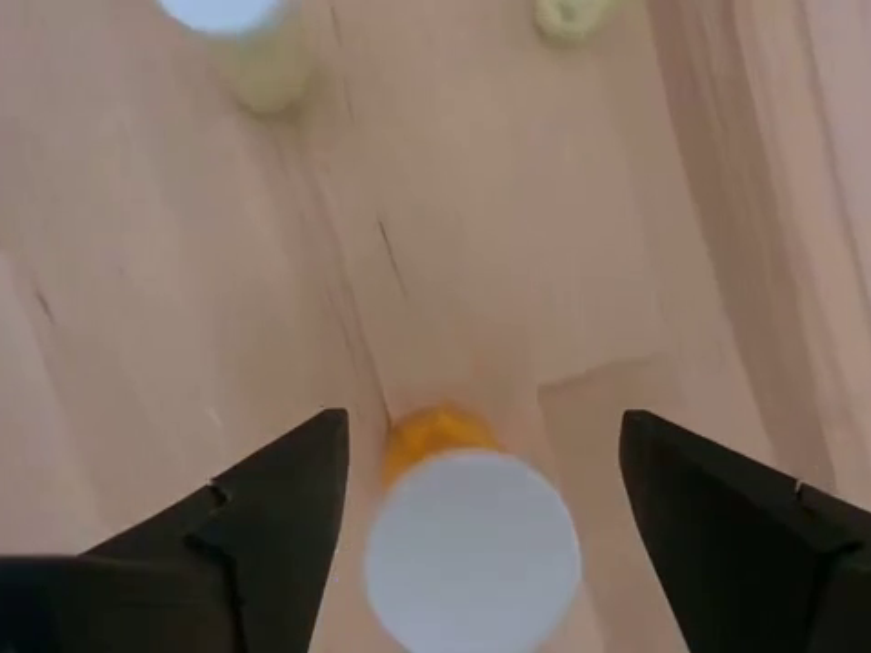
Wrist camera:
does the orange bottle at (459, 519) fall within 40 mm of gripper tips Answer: Yes
